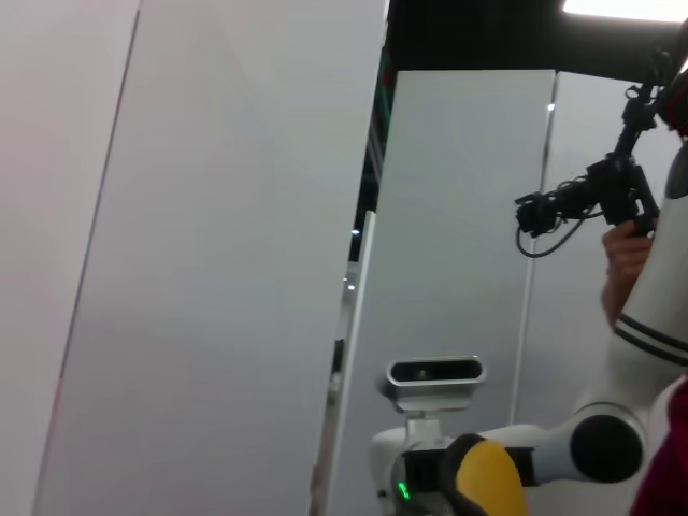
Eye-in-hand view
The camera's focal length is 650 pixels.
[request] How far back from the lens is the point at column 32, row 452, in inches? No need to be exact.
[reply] It's 34 in away.
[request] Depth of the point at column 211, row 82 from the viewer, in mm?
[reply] I'd estimate 987 mm.
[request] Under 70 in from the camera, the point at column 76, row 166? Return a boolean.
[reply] True
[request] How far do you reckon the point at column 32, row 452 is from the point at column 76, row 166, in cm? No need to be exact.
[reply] Just about 38 cm.
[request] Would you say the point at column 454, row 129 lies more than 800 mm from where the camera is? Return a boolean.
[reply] True
